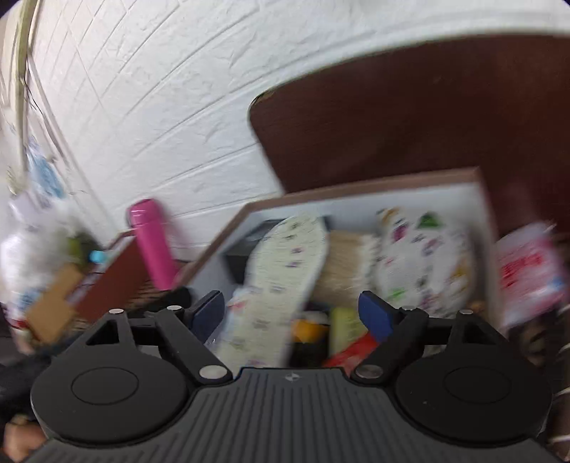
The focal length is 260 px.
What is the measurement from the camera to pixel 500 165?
7.75 inches

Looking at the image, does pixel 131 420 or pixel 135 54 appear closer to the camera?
pixel 131 420

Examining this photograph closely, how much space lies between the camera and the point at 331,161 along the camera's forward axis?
28.6cm

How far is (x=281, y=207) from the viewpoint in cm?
35.0

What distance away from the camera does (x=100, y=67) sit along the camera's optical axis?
1.090ft

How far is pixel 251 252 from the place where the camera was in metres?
0.292

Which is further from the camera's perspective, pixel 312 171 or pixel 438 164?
pixel 312 171

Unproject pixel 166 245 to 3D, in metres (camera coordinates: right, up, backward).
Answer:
(-0.268, -0.032, -0.521)

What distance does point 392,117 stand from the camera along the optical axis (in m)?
0.226

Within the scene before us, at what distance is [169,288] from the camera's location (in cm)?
52.6

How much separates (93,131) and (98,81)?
5.70 inches

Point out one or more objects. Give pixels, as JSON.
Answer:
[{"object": "floral insole", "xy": [281, 281]}]

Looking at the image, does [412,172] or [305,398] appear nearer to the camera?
[305,398]

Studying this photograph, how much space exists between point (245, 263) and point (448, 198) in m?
0.226

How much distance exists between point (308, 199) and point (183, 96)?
0.757 ft

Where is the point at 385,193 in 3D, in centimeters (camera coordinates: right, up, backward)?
(9.7, 4.0, -26.8)

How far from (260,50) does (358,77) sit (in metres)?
0.116

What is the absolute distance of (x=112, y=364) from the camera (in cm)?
5.0
